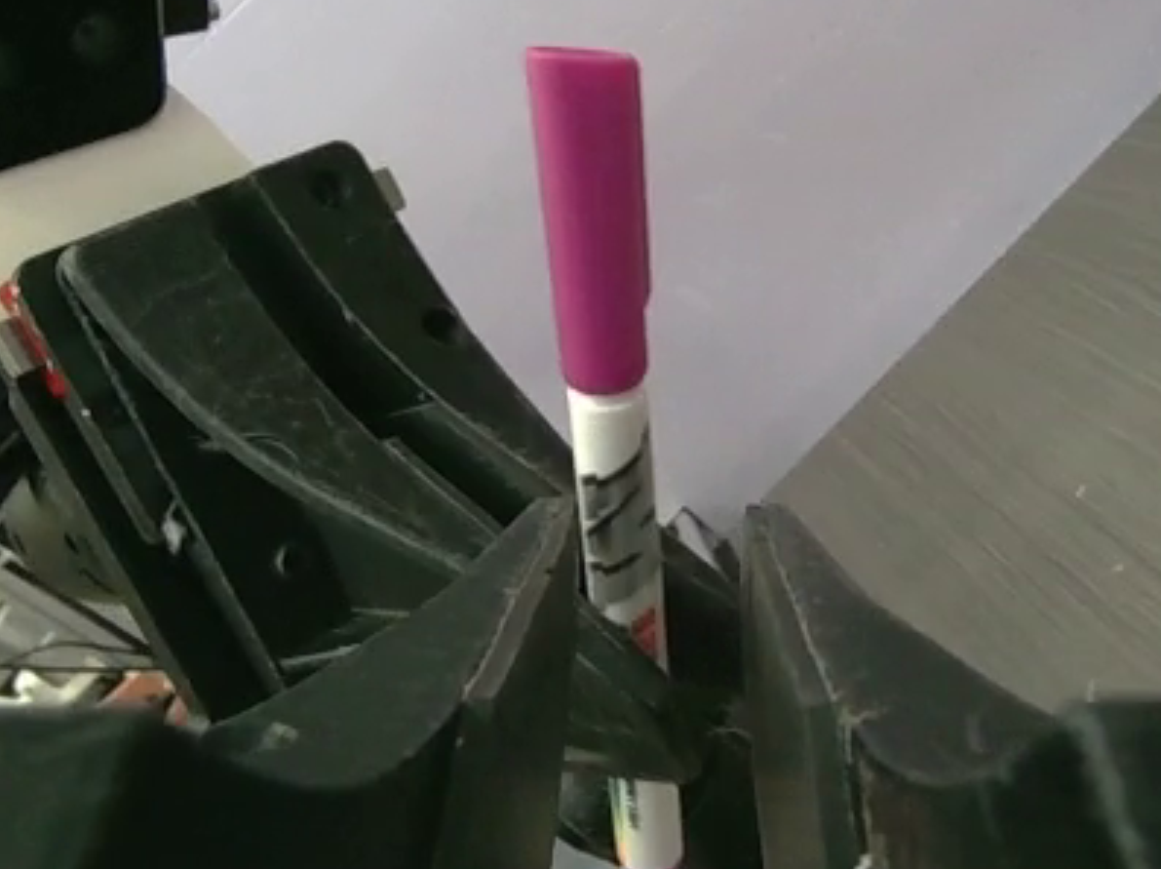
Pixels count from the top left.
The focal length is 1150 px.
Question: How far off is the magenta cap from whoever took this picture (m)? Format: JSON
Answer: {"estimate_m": 0.119}

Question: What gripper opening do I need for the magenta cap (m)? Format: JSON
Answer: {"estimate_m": 0.011}

